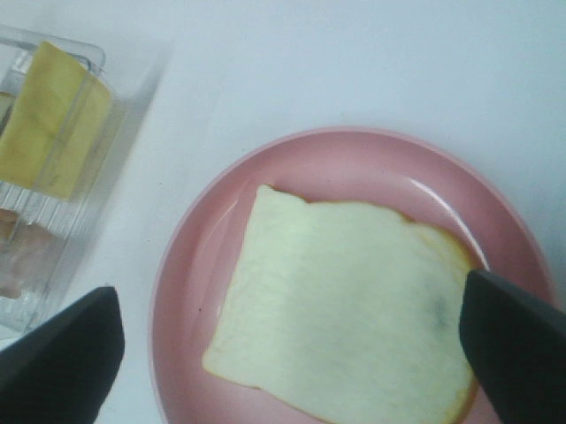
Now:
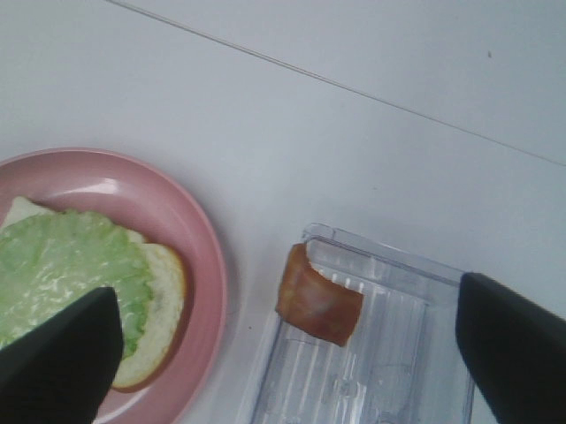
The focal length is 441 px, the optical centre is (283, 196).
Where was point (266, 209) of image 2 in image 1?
out of view
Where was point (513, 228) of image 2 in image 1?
out of view
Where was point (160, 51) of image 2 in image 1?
out of view
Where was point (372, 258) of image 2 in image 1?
out of view
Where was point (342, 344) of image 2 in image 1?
out of view
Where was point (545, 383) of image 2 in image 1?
on the gripper
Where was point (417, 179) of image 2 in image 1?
out of view
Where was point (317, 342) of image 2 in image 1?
out of view
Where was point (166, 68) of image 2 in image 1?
[425, 16]
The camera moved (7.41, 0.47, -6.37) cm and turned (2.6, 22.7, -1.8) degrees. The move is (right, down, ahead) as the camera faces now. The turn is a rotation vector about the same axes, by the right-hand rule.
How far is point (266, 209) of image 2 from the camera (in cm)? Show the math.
Same point in image 1: out of view, so can't triangulate
Depth ~ 35.1 cm
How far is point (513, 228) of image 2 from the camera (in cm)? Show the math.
Same point in image 1: out of view, so can't triangulate
Depth ~ 38.5 cm
